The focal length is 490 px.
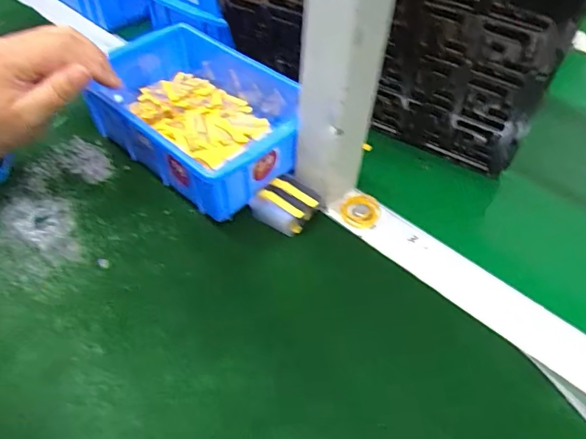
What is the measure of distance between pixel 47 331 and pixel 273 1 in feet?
1.041

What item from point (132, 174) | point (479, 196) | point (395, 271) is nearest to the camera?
point (395, 271)

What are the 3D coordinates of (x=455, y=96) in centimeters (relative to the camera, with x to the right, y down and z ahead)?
(13.4, -10.1, 40.4)

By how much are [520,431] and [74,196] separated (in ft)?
1.262

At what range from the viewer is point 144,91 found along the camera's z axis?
48.7 centimetres

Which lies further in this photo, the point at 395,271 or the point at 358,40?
the point at 395,271

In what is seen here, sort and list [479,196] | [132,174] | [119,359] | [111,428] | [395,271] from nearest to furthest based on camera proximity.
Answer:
[111,428], [119,359], [395,271], [132,174], [479,196]

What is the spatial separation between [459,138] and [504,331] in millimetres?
183

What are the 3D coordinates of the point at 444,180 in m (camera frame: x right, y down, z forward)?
(0.150, -0.038, 0.485)

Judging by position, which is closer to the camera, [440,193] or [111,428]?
[111,428]

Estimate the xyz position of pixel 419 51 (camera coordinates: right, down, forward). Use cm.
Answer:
(9.9, -13.2, 38.5)

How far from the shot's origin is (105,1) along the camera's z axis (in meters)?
0.605

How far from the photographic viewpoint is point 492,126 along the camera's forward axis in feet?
1.374

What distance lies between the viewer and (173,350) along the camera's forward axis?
334mm

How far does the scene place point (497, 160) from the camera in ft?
1.487

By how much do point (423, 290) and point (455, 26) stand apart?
193 millimetres

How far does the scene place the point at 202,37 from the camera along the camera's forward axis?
48.7cm

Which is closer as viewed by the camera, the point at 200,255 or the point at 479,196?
the point at 200,255

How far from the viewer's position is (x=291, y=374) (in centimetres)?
32.9

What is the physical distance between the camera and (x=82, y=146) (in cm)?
46.5

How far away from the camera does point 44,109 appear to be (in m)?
0.343

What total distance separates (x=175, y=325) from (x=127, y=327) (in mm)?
33

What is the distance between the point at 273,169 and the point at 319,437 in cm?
21.6
